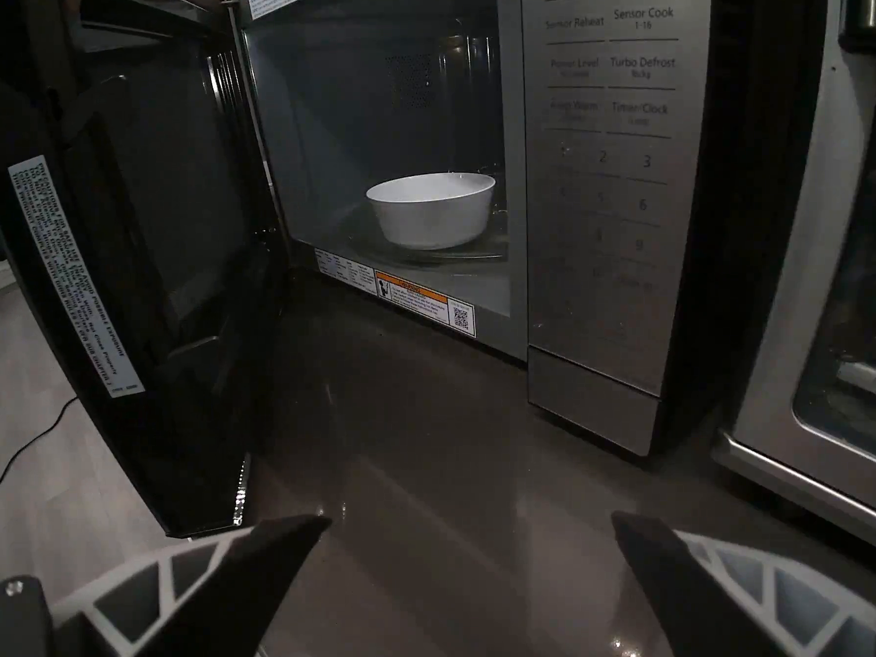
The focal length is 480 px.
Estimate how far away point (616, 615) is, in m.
0.203
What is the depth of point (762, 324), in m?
0.182
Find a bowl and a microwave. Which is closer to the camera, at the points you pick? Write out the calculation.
Bowl: at (430, 208), depth ~ 38.8 cm
Microwave: at (589, 123), depth ~ 19.2 cm
Depths: 19.2 < 38.8
Closer to the camera: microwave
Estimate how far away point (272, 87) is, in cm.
47.2
